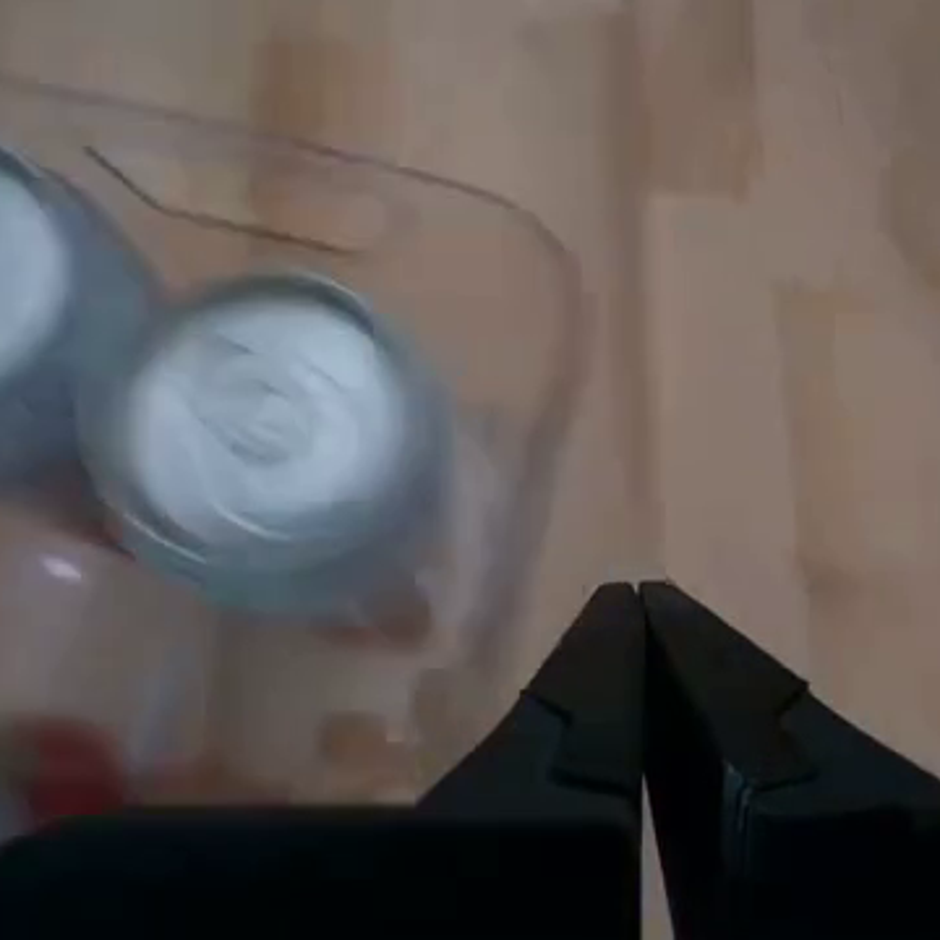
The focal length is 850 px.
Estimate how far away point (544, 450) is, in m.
0.28
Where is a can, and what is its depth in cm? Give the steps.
Position in the image: (265, 416)
Opposite edges: (163, 571), (394, 329)
Size in the image = √((394 − 163)² + (571 − 329)²) = 335 px
True size ≈ 5.8 cm
Distance = focal length × true size / size in the image = 850 × 5.8 / 335 = 14.7 cm
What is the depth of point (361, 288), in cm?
29.0
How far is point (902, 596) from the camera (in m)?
0.28
